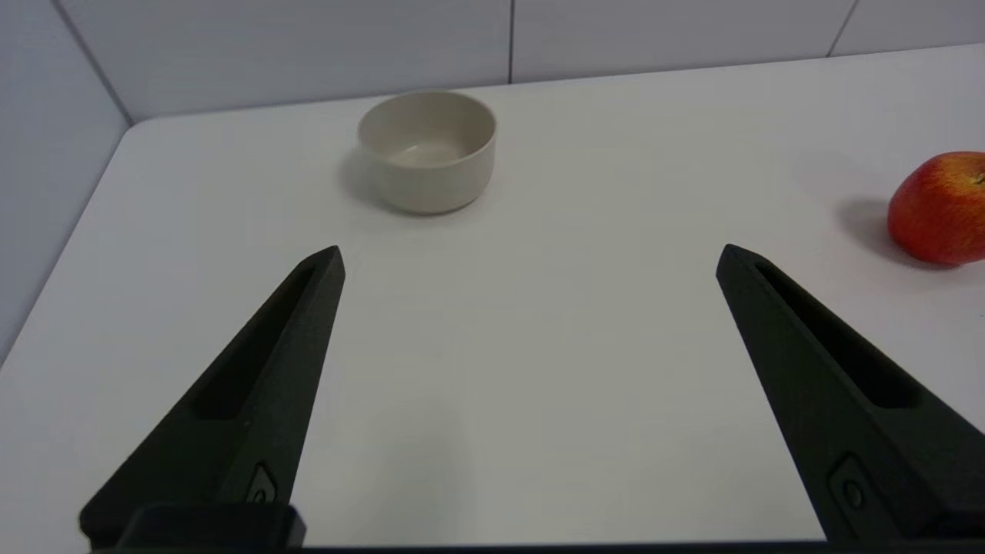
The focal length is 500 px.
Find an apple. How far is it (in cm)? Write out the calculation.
Position in the image: (940, 208)
Edge pixels: (936, 156), (936, 265)
Size in the image = 265 - 156 = 109 px
True size ≈ 8.0 cm
Depth = focal length · true size / size in the image = 500 · 8.0 / 109 = 36.7 cm
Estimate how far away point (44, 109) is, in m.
0.388
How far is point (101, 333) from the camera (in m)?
0.330
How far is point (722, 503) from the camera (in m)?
0.263
